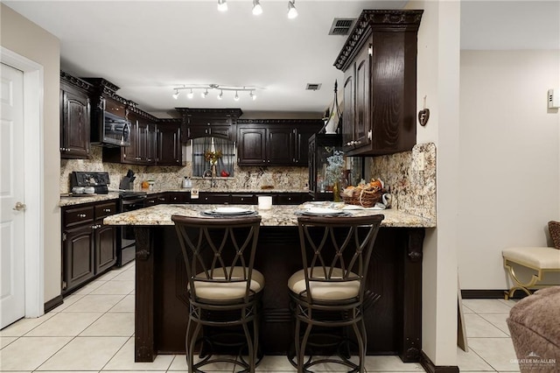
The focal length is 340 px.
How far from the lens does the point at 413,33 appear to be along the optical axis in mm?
2324

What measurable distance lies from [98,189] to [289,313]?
357cm

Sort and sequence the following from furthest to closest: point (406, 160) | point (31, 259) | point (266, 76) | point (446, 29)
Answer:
point (266, 76) > point (31, 259) > point (406, 160) > point (446, 29)

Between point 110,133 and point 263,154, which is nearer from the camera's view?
point 110,133

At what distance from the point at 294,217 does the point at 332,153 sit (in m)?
2.30

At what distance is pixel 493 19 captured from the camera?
9.01ft

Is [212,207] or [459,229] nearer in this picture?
[212,207]

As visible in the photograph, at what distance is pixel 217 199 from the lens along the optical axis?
20.9 ft

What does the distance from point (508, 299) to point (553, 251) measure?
2.06 feet

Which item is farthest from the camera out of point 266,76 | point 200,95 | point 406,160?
point 200,95

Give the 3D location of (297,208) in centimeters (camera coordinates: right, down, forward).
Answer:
(13, 17, 262)

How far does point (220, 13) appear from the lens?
2789 mm

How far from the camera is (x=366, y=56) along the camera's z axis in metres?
2.48

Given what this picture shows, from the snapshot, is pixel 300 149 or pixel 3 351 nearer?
pixel 3 351

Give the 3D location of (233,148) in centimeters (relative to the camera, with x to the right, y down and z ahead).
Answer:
(-96, -78, 691)

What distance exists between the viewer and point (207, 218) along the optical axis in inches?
71.1

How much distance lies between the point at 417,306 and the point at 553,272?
2.10m

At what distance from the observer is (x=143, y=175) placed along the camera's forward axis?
676cm

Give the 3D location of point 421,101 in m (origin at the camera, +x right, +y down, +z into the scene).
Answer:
(0.94, -0.57, 2.24)

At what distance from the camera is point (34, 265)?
9.62 ft

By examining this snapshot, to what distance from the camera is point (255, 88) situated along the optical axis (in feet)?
16.3

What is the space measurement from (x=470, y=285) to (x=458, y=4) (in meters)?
2.67

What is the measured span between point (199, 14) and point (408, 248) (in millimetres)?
2424
